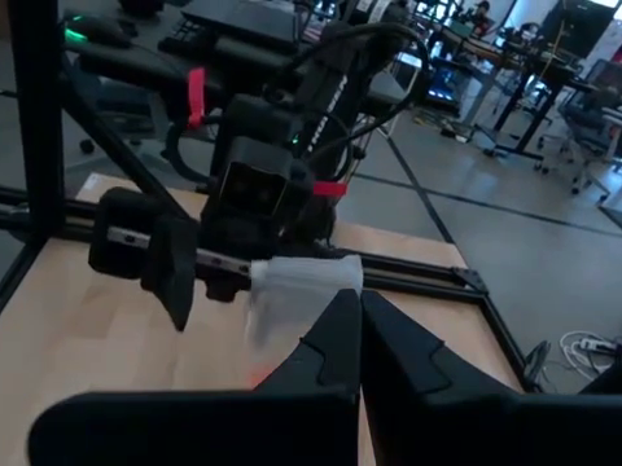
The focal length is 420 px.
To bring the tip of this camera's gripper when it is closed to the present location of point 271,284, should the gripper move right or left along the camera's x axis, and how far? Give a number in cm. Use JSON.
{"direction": "left", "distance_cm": 3.3}

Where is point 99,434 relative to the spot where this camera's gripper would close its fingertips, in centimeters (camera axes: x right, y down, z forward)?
(-3.1, -0.2, -7.3)

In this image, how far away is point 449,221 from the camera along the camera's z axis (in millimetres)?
2824

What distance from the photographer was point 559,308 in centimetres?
237.5

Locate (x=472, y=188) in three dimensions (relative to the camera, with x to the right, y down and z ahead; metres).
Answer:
(1.330, -0.368, 3.431)

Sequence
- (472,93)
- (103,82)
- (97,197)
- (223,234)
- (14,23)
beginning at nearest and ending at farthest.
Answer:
(223,234) < (14,23) < (97,197) < (103,82) < (472,93)

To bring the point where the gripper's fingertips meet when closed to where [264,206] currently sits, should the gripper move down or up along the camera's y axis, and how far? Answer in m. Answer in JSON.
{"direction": "up", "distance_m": 0.038}

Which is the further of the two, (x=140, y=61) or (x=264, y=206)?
(x=140, y=61)

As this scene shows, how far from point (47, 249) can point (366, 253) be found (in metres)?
0.504

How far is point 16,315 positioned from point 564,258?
10.630ft

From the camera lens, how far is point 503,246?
277.4 cm

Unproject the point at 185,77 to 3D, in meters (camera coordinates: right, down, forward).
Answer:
(-0.268, -0.335, 0.903)

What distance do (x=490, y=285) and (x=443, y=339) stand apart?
186.5 cm

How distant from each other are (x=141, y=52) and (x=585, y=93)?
14.849 feet

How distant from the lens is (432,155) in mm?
3727

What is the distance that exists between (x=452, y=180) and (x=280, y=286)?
11.344 ft

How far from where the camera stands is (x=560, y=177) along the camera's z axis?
438.4cm

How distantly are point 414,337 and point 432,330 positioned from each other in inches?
25.59

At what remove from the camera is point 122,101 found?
1581 millimetres

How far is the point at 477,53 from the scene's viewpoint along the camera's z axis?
4498 millimetres

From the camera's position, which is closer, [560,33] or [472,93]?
[560,33]

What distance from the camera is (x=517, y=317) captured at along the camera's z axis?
7.178 ft

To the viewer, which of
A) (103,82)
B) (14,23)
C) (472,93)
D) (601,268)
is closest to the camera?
(14,23)

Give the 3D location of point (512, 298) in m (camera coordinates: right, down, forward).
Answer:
(1.133, 0.368, 2.327)

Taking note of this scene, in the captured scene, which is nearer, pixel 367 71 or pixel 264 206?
pixel 264 206

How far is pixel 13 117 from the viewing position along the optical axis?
218.4 cm

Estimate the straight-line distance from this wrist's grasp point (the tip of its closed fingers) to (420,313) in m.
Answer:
0.635
